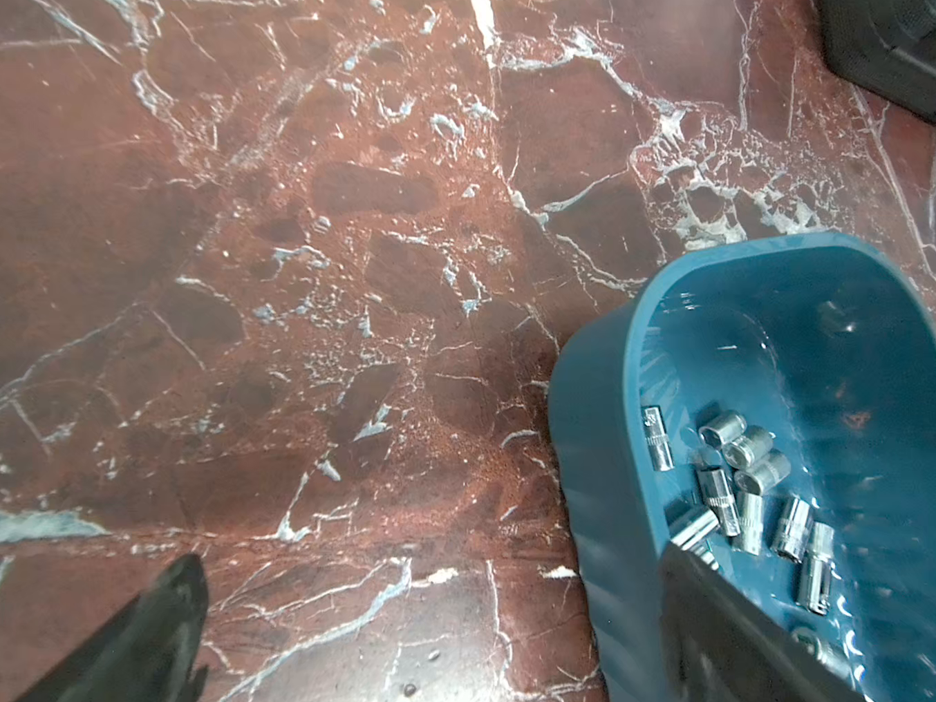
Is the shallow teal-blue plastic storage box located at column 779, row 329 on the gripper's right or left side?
right

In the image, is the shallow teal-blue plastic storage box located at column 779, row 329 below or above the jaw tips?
above

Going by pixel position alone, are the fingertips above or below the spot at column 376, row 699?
above

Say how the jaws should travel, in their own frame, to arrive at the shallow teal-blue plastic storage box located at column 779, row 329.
right: 176 mm, then down: 28 mm, then forward: 146 mm

